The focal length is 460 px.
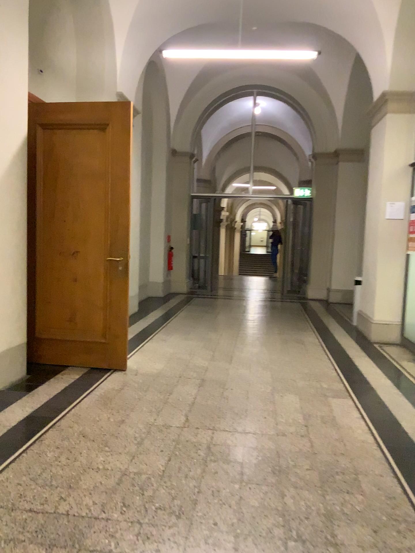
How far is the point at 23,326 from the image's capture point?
3875 mm

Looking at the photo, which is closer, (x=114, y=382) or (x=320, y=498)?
(x=320, y=498)

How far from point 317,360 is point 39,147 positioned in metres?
3.32

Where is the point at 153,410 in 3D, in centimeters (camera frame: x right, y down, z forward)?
(-36, 96, 315)

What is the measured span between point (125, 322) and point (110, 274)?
17.8 inches

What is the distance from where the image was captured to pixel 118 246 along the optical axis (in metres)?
4.07

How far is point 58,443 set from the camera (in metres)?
2.62

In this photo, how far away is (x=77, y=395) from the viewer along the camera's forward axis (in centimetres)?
337

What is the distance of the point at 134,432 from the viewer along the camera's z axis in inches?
110

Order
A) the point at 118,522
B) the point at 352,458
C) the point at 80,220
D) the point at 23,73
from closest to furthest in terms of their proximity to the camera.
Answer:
the point at 118,522 < the point at 352,458 < the point at 23,73 < the point at 80,220

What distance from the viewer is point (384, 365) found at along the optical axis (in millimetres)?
4402

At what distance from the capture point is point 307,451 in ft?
8.61

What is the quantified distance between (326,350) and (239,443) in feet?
8.24

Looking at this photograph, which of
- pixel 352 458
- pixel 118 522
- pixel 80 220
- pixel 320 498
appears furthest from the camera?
pixel 80 220

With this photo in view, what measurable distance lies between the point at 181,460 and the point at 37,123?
3.20 meters

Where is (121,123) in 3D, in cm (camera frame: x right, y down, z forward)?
(-74, -128, 399)

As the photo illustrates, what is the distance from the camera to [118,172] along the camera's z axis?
401 cm

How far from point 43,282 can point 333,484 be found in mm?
3017

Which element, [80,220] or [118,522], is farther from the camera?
[80,220]

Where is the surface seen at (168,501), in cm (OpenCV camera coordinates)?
(-17, 105, 209)

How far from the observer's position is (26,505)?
79.1 inches

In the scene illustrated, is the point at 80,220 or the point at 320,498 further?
the point at 80,220

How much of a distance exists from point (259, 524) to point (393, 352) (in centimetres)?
339
